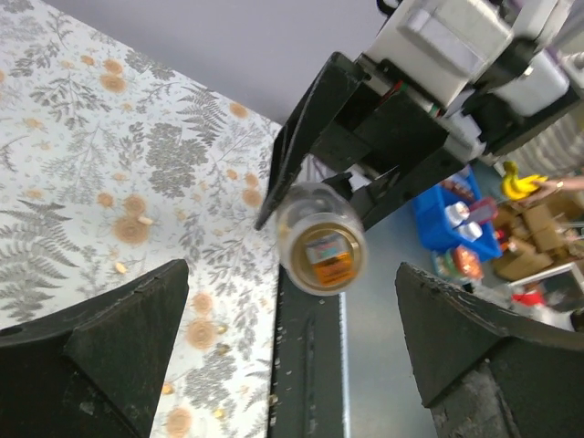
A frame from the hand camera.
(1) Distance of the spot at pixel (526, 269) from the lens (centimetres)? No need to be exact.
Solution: 272 centimetres
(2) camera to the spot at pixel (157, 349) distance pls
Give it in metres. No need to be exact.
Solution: 0.12 metres
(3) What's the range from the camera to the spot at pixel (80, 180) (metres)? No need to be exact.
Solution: 0.49 metres
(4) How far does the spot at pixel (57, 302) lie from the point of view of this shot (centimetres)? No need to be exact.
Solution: 40 centimetres
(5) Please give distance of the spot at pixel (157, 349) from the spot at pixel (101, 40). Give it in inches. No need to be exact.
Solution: 28 inches
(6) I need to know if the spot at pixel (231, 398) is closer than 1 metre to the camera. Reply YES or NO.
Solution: YES
